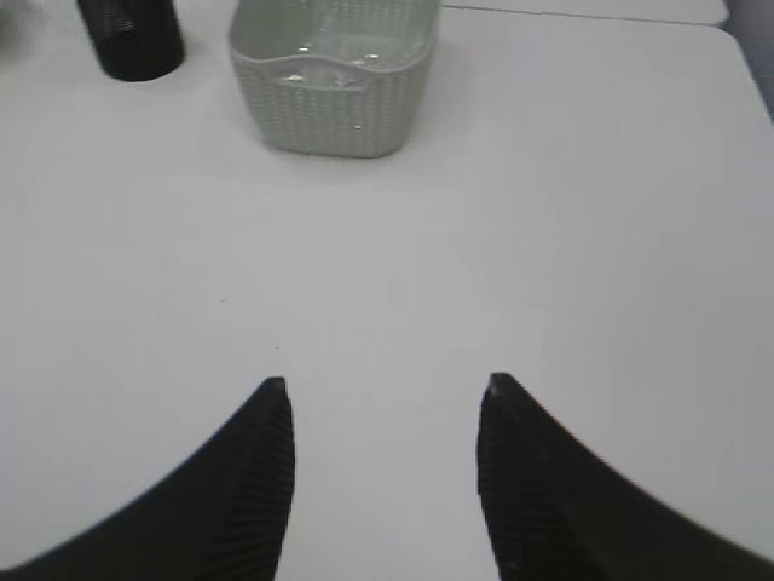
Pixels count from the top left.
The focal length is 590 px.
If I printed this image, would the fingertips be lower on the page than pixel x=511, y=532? No
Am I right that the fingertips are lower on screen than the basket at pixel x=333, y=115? Yes
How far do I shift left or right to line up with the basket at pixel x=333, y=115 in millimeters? Left: 31 mm
